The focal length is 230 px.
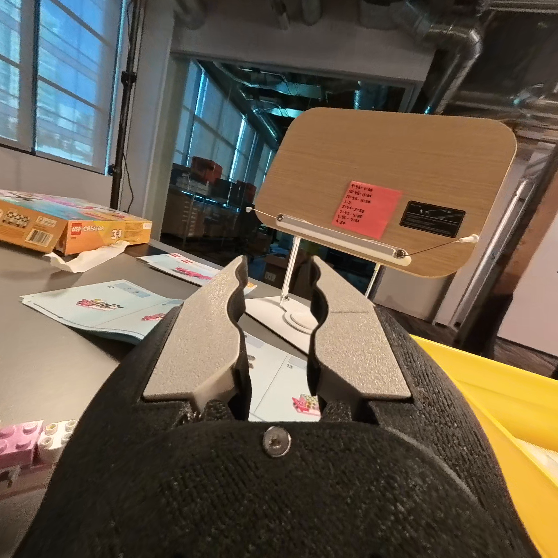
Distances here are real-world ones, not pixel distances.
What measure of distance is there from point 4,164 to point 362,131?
3.292 m

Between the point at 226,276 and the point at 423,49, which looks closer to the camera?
the point at 226,276

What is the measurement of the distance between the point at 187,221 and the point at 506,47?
162.34 inches

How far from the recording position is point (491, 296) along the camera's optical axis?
2237 millimetres

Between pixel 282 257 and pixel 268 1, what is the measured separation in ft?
8.997

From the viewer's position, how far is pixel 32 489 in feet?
0.389

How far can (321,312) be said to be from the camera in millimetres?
98

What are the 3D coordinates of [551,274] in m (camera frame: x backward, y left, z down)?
(-3.438, -3.997, -0.062)

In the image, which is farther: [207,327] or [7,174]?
[7,174]

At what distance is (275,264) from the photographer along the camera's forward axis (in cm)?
317.2

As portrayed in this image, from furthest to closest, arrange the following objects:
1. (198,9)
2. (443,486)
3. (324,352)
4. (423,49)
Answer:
1. (198,9)
2. (423,49)
3. (324,352)
4. (443,486)

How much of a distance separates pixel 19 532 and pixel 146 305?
238mm

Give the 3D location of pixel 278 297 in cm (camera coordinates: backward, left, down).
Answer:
(-51.1, 0.1, 4.0)

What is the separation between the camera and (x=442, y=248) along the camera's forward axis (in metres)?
0.310

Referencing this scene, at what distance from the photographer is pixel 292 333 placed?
36.5 cm

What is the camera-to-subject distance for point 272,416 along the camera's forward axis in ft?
0.674

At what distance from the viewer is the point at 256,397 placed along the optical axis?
22.1cm
